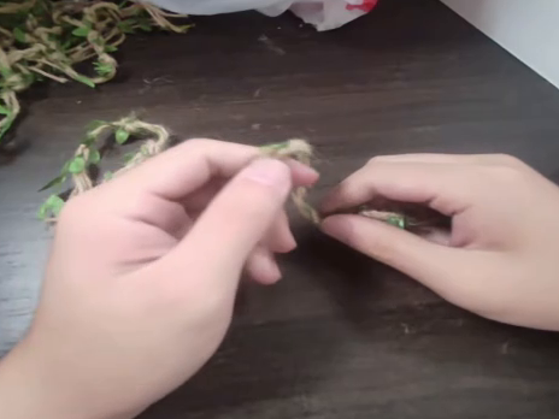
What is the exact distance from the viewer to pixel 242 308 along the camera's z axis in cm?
19.1

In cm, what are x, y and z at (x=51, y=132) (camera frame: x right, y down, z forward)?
(-15.3, -6.8, 24.8)

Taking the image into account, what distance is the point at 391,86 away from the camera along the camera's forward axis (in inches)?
10.89

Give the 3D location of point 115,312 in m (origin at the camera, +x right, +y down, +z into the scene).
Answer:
(-0.045, 0.036, 0.109)

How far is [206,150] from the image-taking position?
0.132 m

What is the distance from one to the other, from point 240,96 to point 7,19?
20.3 cm

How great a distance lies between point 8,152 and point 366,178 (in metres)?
0.226

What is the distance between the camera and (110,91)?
26.9 cm

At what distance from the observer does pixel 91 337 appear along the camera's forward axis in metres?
0.110

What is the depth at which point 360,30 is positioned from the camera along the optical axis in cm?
31.0

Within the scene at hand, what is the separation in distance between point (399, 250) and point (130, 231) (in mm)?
102

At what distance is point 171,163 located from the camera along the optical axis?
0.126m

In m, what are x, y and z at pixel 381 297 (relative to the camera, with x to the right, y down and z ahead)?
(0.049, 0.055, 0.192)

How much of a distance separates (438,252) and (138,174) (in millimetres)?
115

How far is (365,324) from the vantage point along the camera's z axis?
0.187 metres

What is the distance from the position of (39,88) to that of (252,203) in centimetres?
25.2

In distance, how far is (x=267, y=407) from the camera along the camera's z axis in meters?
0.169
